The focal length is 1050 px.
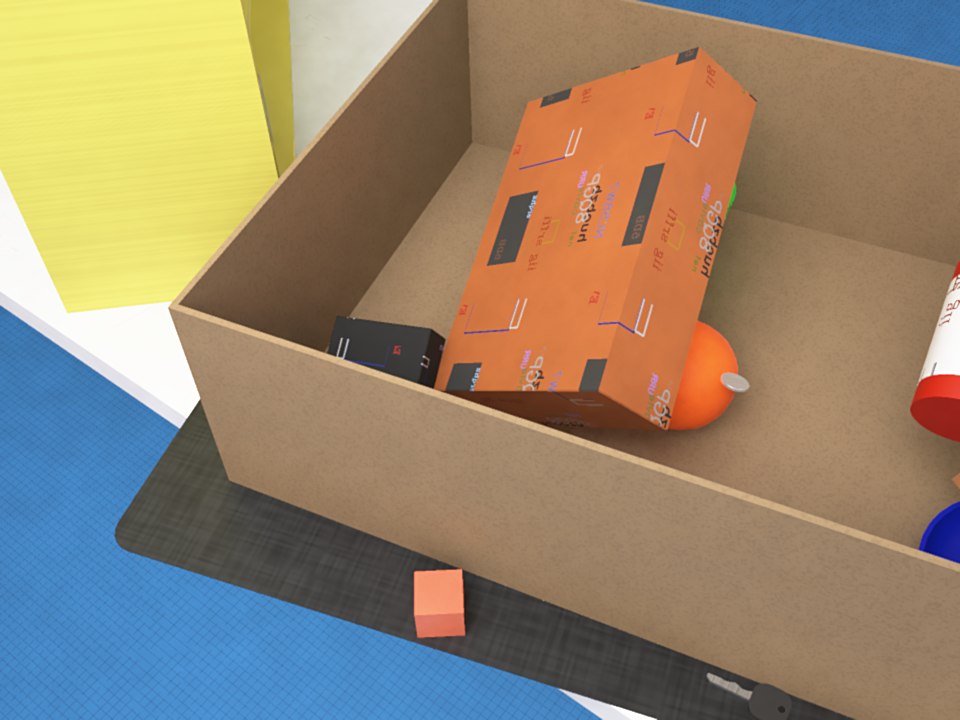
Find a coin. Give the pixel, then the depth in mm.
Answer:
(734, 382), 674 mm

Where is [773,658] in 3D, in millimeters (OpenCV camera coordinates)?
(164, 166, 587)

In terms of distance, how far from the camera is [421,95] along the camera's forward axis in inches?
31.94

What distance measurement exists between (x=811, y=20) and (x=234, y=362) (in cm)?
240.7

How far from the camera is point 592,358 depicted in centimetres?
59.4

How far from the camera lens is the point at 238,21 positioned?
0.656m

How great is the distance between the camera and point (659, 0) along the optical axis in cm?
270.8

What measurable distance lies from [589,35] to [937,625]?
0.509 metres

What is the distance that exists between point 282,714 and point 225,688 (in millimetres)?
96

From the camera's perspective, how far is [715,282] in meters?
0.823

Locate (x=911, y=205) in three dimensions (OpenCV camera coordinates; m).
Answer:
(0.331, -0.118, 0.806)

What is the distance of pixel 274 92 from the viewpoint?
988mm

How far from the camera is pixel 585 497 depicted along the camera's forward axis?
0.549m

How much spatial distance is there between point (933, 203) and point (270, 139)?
49.5 cm

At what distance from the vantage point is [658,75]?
2.159 feet

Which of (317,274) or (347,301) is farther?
(347,301)

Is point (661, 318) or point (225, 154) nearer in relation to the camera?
point (661, 318)

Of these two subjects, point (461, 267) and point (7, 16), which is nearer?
point (7, 16)

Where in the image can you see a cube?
(439,603)
